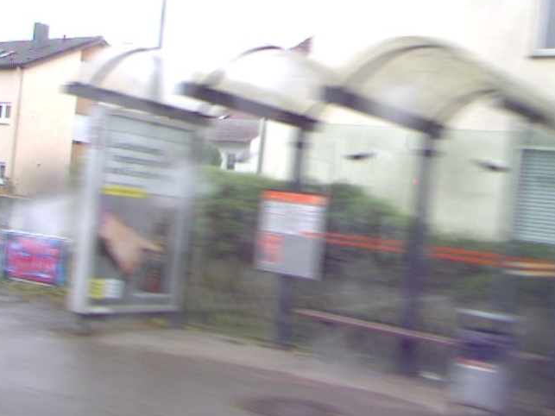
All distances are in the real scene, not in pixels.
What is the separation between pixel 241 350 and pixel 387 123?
9.40 feet

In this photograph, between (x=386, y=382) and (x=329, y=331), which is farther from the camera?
(x=329, y=331)

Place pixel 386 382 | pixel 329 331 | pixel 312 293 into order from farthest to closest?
1. pixel 312 293
2. pixel 329 331
3. pixel 386 382

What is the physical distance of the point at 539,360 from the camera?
24.1 ft

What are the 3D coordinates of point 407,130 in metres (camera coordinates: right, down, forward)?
(1.18, -0.66, 7.60)

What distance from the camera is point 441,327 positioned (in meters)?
8.06

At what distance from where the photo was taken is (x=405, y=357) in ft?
25.7

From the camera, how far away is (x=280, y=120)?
8444 mm

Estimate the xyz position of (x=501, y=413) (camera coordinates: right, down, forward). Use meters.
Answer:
(1.52, 1.34, 5.59)

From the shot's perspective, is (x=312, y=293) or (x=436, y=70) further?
(x=312, y=293)

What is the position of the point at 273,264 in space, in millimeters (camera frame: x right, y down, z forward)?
(-27, 573, 8899)

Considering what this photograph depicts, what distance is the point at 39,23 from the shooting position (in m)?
45.2

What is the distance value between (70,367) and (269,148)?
22.6 m

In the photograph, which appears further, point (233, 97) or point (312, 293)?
point (312, 293)

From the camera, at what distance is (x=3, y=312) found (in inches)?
394

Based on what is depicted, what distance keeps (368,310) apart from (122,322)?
265 centimetres

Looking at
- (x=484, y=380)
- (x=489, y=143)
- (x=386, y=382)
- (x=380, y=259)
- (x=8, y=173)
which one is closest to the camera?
(x=484, y=380)

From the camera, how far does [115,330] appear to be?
9281mm

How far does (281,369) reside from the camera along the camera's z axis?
7758 millimetres

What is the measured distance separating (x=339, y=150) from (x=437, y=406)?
28.9 feet

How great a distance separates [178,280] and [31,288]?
3.13 meters

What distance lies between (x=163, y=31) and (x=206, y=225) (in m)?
2.21

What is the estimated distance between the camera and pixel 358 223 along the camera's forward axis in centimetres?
925
